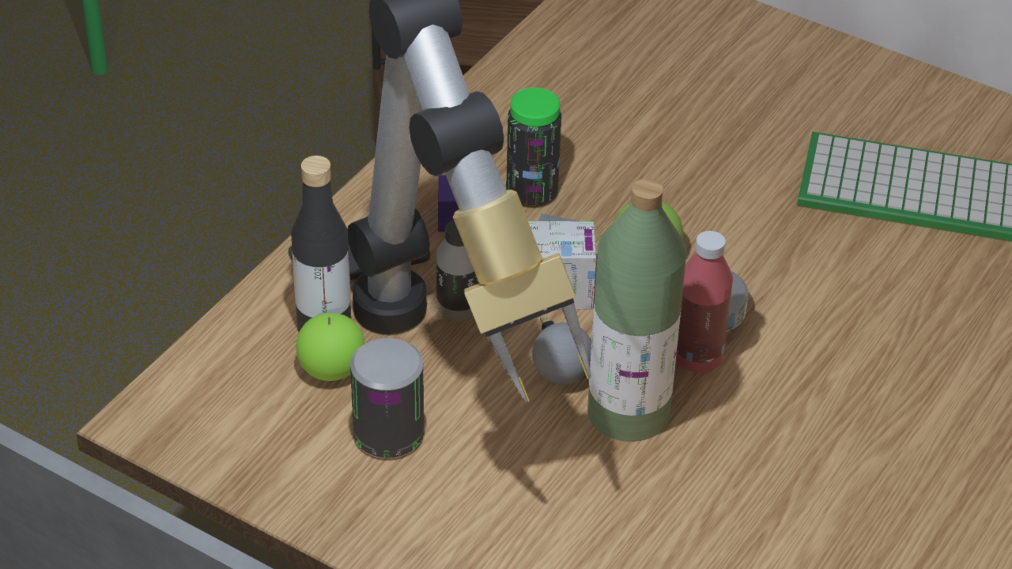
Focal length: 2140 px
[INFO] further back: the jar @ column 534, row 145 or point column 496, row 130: the jar @ column 534, row 145
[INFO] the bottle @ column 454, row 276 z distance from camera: 233 cm
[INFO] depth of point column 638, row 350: 216 cm
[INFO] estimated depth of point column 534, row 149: 245 cm
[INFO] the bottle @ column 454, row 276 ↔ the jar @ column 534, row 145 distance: 21 cm
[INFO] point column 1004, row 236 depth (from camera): 249 cm
